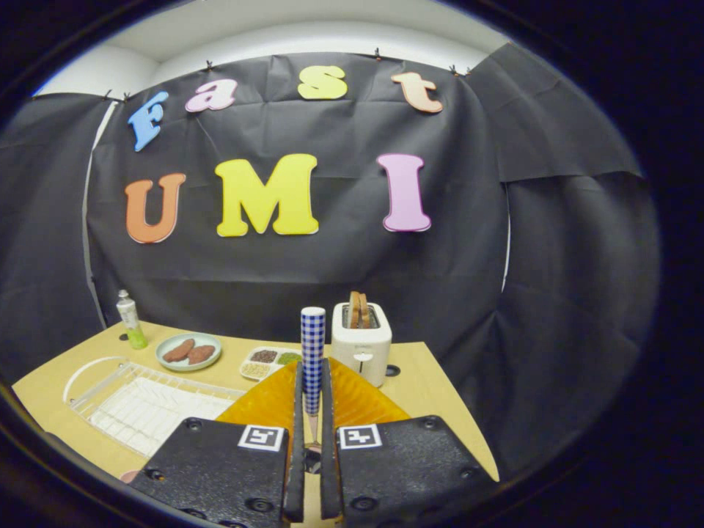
What depth does the camera see the point at (372, 259) at? Round it. Use a full sentence.
From the look of it, the point at (372, 259) is 29 inches from the camera.

What depth does the camera see the pale green dish located at (188, 353) at? Round it. Use a full sentence.
From the look of it, the pale green dish located at (188, 353) is 19 inches from the camera.

What depth does the camera see the white toaster located at (361, 340) at? Round it. Use a full sentence.
From the look of it, the white toaster located at (361, 340) is 17 inches from the camera.

